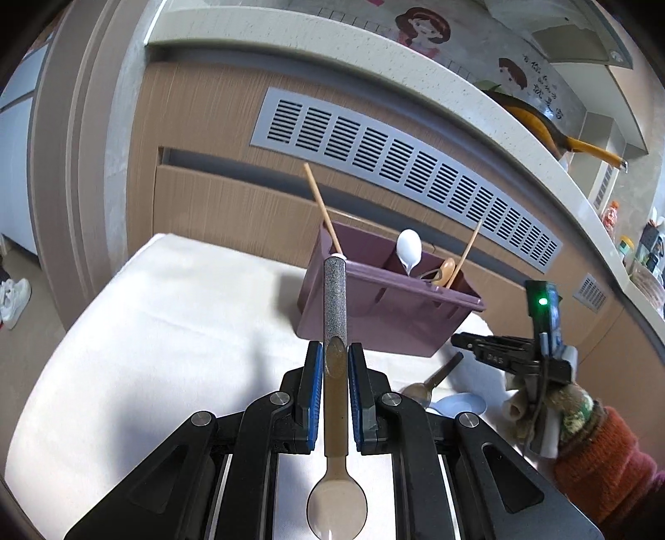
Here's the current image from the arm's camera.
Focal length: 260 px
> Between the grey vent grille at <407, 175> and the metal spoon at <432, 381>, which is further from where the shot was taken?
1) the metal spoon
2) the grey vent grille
2)
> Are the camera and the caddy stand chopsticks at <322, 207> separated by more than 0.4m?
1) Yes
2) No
2)
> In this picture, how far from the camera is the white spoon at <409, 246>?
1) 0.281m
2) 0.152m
1)
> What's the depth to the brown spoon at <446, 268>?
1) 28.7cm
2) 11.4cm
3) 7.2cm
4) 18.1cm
1)
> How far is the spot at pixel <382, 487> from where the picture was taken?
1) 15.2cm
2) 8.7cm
1)
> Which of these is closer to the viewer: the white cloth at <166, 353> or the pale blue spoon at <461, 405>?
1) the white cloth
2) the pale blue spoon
1)
